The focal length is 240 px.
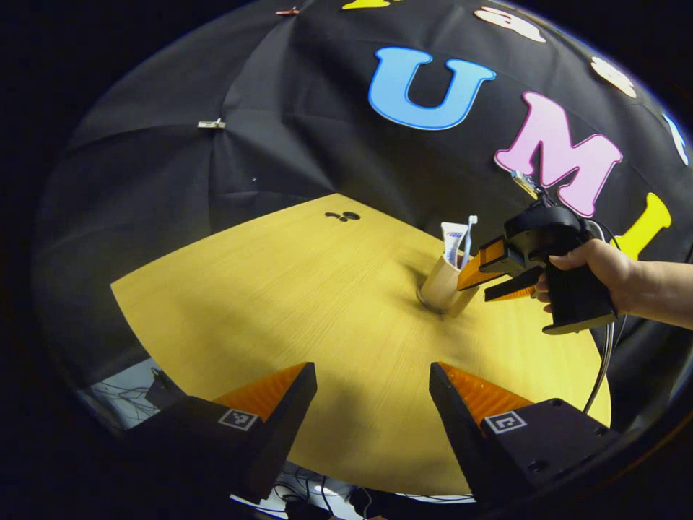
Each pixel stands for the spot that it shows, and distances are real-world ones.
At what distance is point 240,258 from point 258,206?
46.6 centimetres

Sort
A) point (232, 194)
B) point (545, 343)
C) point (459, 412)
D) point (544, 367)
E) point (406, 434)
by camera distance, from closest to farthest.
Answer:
point (459, 412) → point (406, 434) → point (544, 367) → point (545, 343) → point (232, 194)

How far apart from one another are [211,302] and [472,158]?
2.243 feet

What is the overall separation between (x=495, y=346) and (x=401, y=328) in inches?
8.41

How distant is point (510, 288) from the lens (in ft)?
0.798

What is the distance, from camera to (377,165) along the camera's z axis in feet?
2.207

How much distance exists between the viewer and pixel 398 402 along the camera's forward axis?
22.8 centimetres

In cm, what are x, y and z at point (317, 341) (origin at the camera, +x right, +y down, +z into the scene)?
(-4.1, 12.1, 28.8)

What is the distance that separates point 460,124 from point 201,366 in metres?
0.756

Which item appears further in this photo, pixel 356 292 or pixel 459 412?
pixel 356 292

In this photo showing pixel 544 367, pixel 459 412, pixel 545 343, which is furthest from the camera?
pixel 545 343

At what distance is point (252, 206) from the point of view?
0.769 m

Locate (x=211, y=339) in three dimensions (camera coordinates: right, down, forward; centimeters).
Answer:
(-17.4, 10.9, 24.1)

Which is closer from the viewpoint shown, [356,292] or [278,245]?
[356,292]

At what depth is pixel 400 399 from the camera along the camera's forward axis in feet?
0.761

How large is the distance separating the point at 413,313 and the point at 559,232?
294 mm

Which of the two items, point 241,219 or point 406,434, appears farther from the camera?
point 241,219

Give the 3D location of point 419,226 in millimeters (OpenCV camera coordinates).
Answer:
(242, -129, 735)

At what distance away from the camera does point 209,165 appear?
63.5 centimetres

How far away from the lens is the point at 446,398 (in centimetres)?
9.8

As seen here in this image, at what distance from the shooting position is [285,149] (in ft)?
2.284

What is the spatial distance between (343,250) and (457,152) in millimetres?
432

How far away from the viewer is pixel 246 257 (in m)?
0.395
